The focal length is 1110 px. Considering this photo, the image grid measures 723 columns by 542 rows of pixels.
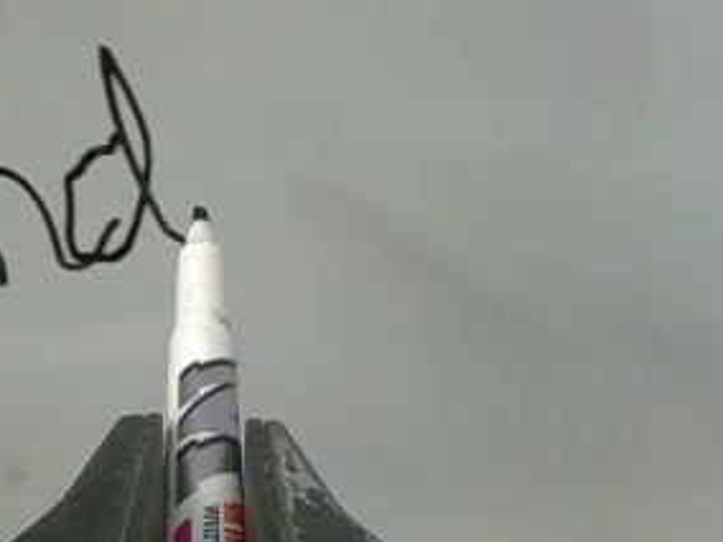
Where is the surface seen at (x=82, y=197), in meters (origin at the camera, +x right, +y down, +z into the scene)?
(-0.070, -0.018, 0.270)

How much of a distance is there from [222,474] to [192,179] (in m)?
0.140

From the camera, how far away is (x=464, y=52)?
22.4 cm

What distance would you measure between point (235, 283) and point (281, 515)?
17.6 centimetres

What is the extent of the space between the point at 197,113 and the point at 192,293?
0.296ft

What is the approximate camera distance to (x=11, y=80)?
0.818ft

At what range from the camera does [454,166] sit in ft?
0.799

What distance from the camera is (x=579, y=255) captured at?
253 mm

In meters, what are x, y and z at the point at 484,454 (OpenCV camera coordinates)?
(0.032, 0.049, 0.305)

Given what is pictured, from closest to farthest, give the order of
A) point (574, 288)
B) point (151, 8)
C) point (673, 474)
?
point (151, 8)
point (574, 288)
point (673, 474)

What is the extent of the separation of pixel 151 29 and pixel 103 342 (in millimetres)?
106

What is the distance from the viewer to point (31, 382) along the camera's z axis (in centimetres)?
32.4

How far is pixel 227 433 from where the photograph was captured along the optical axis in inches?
5.51

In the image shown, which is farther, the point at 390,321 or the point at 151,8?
the point at 390,321

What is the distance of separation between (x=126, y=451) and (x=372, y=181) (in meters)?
0.137

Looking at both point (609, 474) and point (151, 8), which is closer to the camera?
point (151, 8)

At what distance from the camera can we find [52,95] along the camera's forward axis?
0.250 metres

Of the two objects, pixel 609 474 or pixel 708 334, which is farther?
pixel 609 474

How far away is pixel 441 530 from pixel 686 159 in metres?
0.142

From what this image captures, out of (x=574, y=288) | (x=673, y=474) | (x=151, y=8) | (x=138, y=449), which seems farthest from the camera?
(x=673, y=474)

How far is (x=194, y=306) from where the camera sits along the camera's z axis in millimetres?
163

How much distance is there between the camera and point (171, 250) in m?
0.277

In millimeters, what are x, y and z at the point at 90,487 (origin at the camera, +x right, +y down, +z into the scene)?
(-28, 22, 110)
